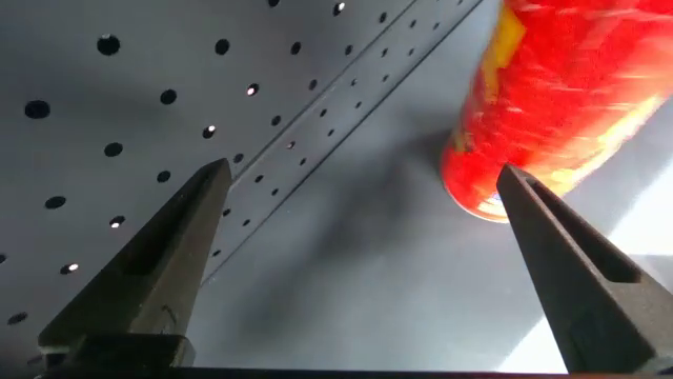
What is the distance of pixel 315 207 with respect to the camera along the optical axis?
8.24 inches

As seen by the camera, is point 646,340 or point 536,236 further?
point 536,236

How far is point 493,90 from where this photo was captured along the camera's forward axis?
12.2 cm

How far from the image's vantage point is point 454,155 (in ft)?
0.576

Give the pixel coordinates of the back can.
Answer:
[563, 100]

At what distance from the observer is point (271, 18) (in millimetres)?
119

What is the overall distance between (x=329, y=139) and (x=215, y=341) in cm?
13.2

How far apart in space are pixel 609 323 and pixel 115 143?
14.0cm

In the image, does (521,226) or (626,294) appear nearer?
(626,294)

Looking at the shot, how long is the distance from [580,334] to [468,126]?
93 mm

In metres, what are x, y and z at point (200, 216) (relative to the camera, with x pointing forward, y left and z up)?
(0.099, 0.039, -0.007)

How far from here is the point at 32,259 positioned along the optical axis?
0.374 ft

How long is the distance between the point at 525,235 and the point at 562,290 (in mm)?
23

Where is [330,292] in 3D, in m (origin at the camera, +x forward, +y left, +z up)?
(0.192, 0.003, -0.055)

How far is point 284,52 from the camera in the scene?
0.437 feet

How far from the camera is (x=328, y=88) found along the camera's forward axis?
0.169 metres

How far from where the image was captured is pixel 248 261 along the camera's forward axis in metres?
0.204

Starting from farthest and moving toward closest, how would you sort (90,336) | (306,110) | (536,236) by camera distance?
1. (306,110)
2. (536,236)
3. (90,336)
